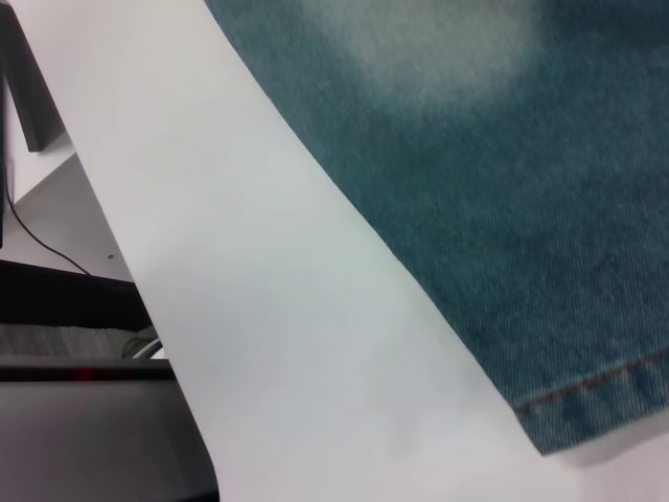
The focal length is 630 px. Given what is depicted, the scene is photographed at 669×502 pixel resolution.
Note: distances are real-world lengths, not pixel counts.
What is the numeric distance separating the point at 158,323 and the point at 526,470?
171 mm

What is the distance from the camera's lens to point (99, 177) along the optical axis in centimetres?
32.8

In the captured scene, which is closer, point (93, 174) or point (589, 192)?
point (589, 192)

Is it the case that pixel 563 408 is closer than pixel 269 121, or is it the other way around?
pixel 563 408

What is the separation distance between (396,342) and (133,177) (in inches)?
6.47

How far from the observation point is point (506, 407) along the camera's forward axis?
213 mm

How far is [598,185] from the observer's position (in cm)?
20.5

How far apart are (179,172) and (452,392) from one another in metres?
0.166

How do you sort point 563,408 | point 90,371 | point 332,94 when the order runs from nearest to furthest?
point 563,408, point 332,94, point 90,371

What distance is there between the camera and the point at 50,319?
0.801 metres

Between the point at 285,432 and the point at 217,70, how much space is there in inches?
6.66

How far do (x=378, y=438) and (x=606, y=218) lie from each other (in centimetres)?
11.0

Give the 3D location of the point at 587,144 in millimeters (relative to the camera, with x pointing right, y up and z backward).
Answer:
(81, 35, -208)

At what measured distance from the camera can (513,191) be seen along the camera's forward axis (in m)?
0.217

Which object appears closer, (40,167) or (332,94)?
(332,94)

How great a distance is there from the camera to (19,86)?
55.6cm

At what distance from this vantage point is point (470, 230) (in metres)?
0.221

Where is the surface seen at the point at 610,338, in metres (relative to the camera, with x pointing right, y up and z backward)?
(0.083, -0.026, -0.196)

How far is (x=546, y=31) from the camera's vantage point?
21.9cm

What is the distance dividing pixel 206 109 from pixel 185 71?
0.087 feet

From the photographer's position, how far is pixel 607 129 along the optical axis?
0.206 m

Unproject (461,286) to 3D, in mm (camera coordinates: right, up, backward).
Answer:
(42, -11, -219)

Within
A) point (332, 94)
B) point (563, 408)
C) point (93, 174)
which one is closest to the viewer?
point (563, 408)
